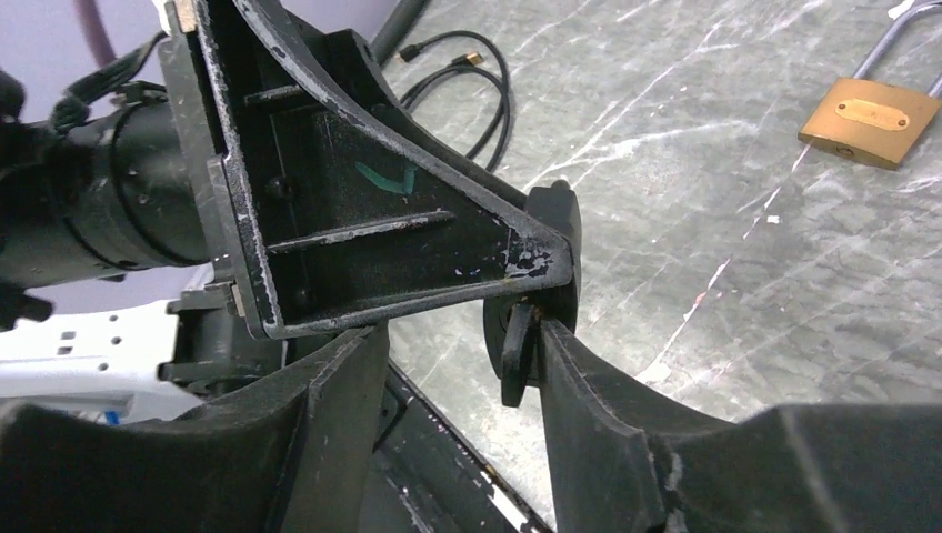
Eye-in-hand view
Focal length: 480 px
**Question:** Tell me: does a rightward step of the gripper take it away from the shackle @ (894, 30)?
A) No B) Yes
**Answer:** A

**Question:** Gripper fingertips to the brass padlock @ (868, 122), straight line: at most 200 millimeters?
A) No B) Yes
**Answer:** A

**Question:** The shackle @ (894, 30) remains still. In the picture, must the brass padlock @ (868, 122) travel down or up to get to it?
A) down B) up
**Answer:** B

